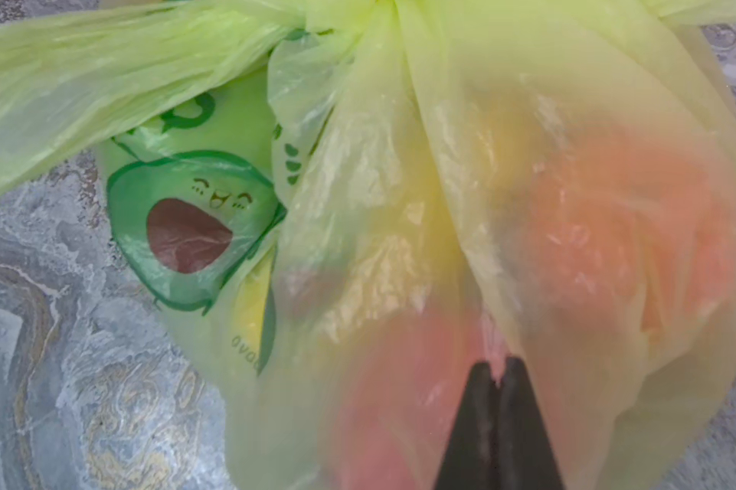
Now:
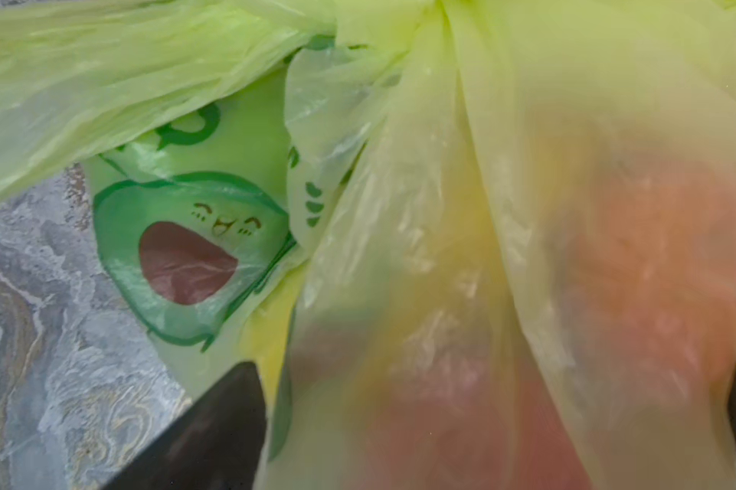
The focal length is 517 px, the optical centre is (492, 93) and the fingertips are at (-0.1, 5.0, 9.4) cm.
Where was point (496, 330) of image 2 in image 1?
[440, 249]
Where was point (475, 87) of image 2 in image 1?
[417, 57]
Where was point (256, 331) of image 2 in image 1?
[248, 292]
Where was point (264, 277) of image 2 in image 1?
[255, 245]
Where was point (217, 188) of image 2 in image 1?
[213, 164]
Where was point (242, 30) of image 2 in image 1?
[232, 29]
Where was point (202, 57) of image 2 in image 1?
[199, 52]
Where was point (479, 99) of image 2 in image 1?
[421, 65]
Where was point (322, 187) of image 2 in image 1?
[298, 148]
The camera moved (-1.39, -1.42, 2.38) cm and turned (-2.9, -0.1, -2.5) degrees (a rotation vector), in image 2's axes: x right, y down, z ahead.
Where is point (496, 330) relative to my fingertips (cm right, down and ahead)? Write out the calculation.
Same point in image 1: (440, 249)
Lens distortion: small
Corrected for the turn = (440, 249) rotated by (2.9, 0.1, 2.5) degrees = (436, 218)
Parallax in y = 218 - 330 = -112 px
Pixels from centre = 218 - 93 = 125 px
Depth = (focal length · move down - pixels from centre · move ahead) / parallax = (517 · (-1.42) - 125 · 2.38) / (-112) = (-734.14 - 297.5) / (-112) = -1031.64 / (-112) = 9.2 cm
Right of the camera ≈ 0.1 cm
Down from the camera ≈ 4.0 cm
From the fingertips = (right, down, depth) - fingertips = (0.1, 4.0, 9.2) - (-0.1, 5.0, 9.4) = (0.2, -1.0, -0.2) cm
Between the fingers? maybe
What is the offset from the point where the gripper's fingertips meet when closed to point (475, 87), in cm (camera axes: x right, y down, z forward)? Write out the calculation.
Same point in image 1: (417, 57)
Lens distortion: small
Corrected for the turn = (417, 57) rotated by (2.9, 0.1, 2.5) degrees = (420, 27)
Parallax in y = 27 - 87 = -60 px
Pixels from centre = 27 - 93 = -66 px
Depth = (focal length · move down - pixels from centre · move ahead) / parallax = (517 · (-1.42) - (-66) · 2.38) / (-60) = (-734.14 - (-157.08)) / (-60) = -577.06 / (-60) = 9.6 cm
Right of the camera = (x - centre x) · depth / focal length = (475 - 492) · 9.6 / 517 = -0.3 cm
Down from the camera = (y - centre y) · depth / focal length = (87 - 93) · 9.6 / 517 = -0.1 cm
From the fingertips = (right, down, depth) - fingertips = (-0.3, -0.1, 9.6) - (-0.1, 5.0, 9.4) = (-0.2, -5.1, 0.2) cm
Between the fingers? no
